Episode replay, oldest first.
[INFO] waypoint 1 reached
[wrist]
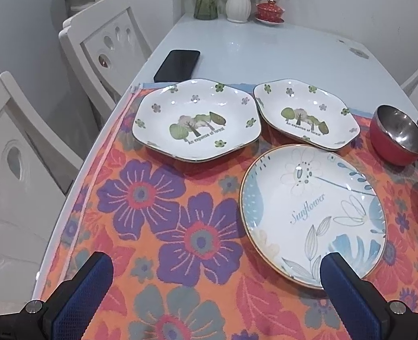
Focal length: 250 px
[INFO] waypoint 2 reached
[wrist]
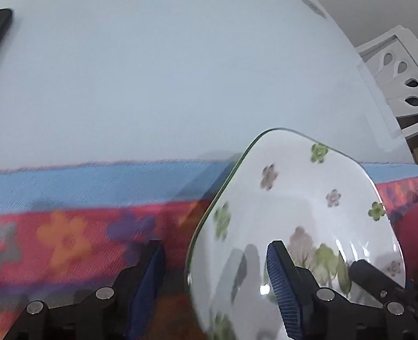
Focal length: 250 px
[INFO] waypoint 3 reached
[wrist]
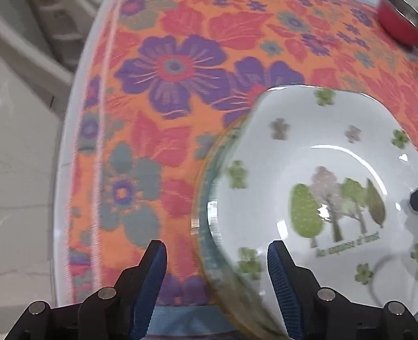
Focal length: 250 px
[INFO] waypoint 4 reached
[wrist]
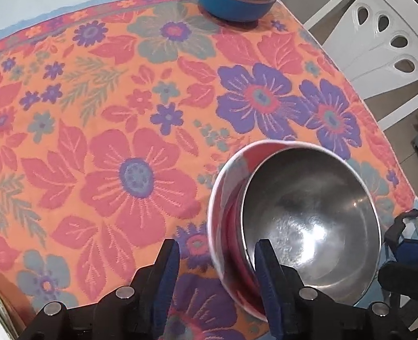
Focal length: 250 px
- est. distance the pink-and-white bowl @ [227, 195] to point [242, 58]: 8.6 in
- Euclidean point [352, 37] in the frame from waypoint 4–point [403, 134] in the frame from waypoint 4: 59.3 in
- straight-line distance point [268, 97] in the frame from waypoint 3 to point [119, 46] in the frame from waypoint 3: 7.2 in
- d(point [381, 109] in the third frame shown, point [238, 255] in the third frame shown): 6.6 in
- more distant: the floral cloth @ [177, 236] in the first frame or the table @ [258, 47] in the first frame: The table
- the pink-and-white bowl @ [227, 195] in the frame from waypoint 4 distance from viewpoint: 5.7 in
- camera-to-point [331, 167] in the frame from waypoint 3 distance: 6.9 in
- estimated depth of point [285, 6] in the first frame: 32.0 in
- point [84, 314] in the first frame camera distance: 2.9 in
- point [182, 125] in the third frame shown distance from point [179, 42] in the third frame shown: 4.4 in
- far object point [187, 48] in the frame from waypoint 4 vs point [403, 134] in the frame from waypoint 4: Point [403, 134] in the frame from waypoint 4
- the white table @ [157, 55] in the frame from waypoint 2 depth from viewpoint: 7.3 in
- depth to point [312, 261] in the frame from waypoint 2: 5.8 in
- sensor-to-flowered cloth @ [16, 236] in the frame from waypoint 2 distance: 3.5 in
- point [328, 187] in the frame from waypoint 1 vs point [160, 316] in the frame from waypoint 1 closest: Point [160, 316] in the frame from waypoint 1
